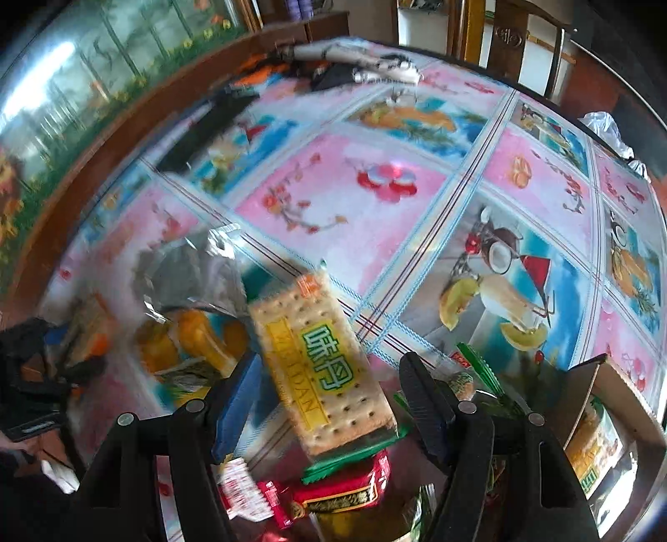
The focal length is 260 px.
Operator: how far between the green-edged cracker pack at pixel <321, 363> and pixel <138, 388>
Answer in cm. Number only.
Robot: 15.3
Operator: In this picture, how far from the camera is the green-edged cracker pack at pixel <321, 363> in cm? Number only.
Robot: 11.9
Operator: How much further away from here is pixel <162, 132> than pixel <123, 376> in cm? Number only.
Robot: 13.3
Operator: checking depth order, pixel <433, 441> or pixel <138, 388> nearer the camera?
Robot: pixel <433, 441>
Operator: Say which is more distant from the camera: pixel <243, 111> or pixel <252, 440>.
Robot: pixel <243, 111>
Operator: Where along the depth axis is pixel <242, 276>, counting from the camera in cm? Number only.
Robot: 16.8
